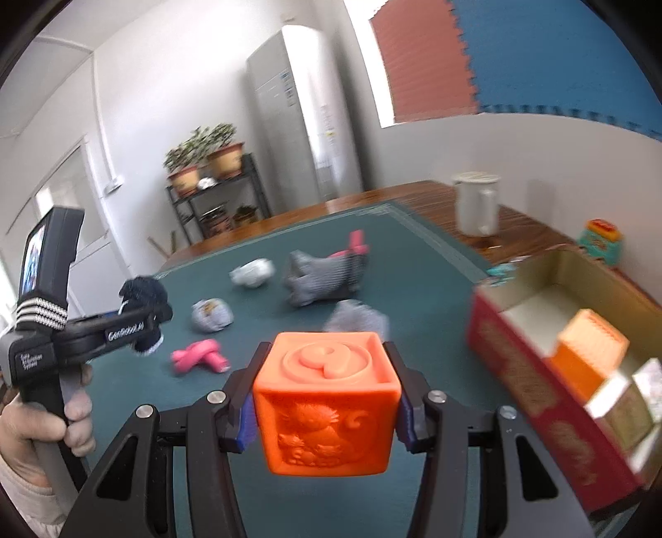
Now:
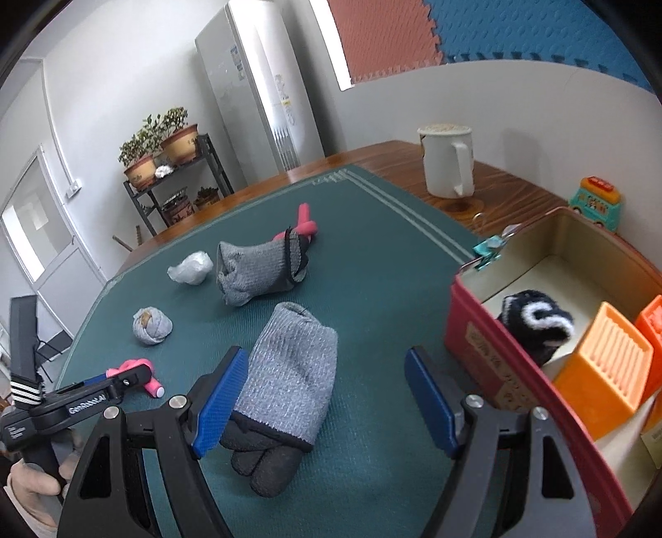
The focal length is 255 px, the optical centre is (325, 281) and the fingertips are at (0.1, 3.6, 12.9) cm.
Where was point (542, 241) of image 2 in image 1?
[546, 271]
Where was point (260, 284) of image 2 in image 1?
[323, 288]
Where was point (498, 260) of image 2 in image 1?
[509, 281]
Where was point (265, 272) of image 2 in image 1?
[328, 279]
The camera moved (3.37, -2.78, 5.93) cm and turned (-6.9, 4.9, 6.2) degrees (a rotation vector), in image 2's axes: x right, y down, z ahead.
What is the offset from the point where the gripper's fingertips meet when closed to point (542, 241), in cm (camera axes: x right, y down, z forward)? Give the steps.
In image 1: (546, 271)
Lens distortion: too large to triangulate
Depth ~ 16.4 cm
Right of the camera ~ 19.4 cm
Down from the camera ~ -3.7 cm
Offset = (right, down, depth) - fingertips = (19.4, -3.7, 16.4) - (0.1, 3.6, 12.9) = (19.3, -7.3, 3.5) cm
Between the fingers? no
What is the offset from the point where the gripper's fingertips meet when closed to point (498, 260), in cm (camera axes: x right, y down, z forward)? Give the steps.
In image 1: (509, 281)
Lens distortion: large, but it has little effect on this depth
With the camera's turn undone = (509, 281) rotated by (6.9, -4.9, -6.2) degrees = (477, 233)
Parallax in y = 233 - 260 = -27 px
Pixels from centre = 233 - 281 = -48 px
Depth = (focal length * move down - pixels from centre * move ahead) / parallax = (255 * (-2.78) - (-48) * 5.93) / (-27) = (-708.9 - (-284.64)) / (-27) = -424.26 / (-27) = 15.7 cm
Right of the camera ~ 12.8 cm
Down from the camera ~ -1.6 cm
Offset = (right, down, depth) - fingertips = (12.8, -1.6, 15.7) - (0.1, 3.6, 12.9) = (12.7, -5.2, 2.8) cm
Between the fingers? no
